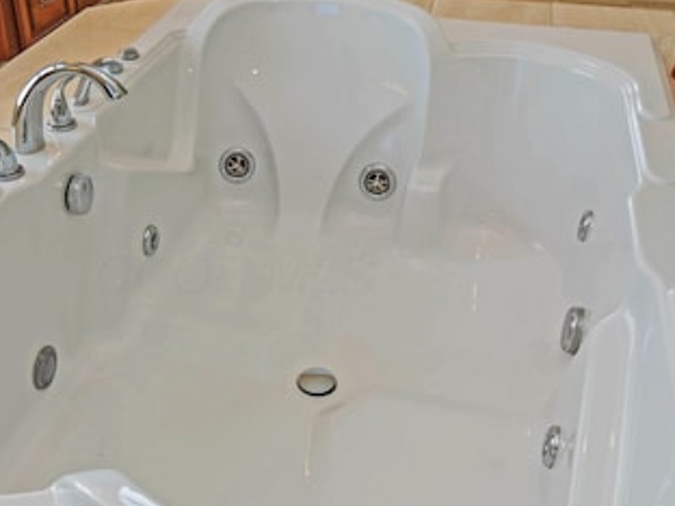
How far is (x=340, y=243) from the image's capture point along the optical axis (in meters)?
2.10

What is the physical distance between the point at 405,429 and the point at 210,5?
117 cm

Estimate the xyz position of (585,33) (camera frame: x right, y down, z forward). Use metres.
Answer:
(0.58, -0.52, 2.13)

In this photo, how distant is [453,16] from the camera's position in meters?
2.23

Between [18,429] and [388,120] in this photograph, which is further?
[388,120]

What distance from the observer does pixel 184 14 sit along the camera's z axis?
7.03 feet

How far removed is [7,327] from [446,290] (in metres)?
0.99

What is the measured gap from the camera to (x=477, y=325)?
6.14 feet

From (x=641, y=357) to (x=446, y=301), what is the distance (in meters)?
0.71

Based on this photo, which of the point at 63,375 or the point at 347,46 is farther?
the point at 347,46

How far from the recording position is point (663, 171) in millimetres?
1539

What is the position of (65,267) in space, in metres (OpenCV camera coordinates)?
(-0.52, 0.03, 1.57)

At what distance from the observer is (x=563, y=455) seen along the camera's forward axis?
1.47 meters

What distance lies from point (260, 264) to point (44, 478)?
78cm

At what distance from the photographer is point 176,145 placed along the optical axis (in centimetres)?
203

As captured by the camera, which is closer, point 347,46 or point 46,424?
point 46,424

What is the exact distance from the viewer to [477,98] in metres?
2.04

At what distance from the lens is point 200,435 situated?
1.56 meters

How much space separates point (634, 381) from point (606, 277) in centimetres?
37

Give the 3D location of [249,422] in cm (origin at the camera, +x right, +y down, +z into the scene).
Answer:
(-17, 32, 160)

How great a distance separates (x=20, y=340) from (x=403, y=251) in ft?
3.15
